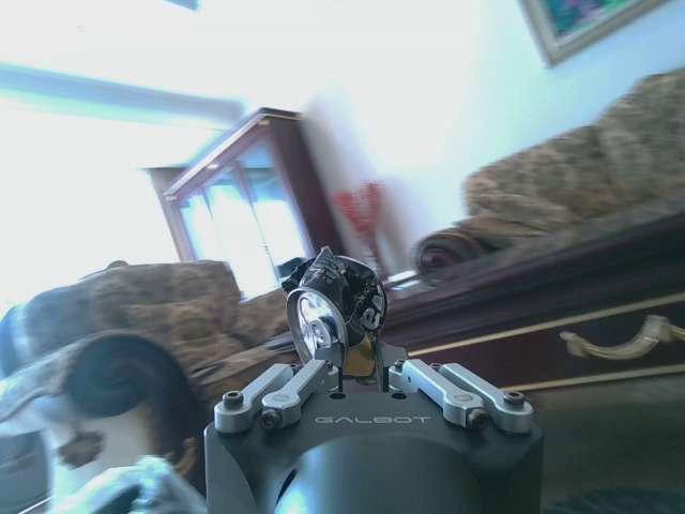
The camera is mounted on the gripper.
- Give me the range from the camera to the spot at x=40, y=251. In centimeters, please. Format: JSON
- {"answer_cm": 320.6}
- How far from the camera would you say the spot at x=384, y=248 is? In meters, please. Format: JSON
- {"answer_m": 3.088}
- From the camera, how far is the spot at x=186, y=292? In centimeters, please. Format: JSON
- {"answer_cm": 192.2}
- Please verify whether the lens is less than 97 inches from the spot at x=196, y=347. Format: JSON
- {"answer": true}
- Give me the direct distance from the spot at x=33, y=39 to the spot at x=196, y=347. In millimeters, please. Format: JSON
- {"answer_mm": 2280}
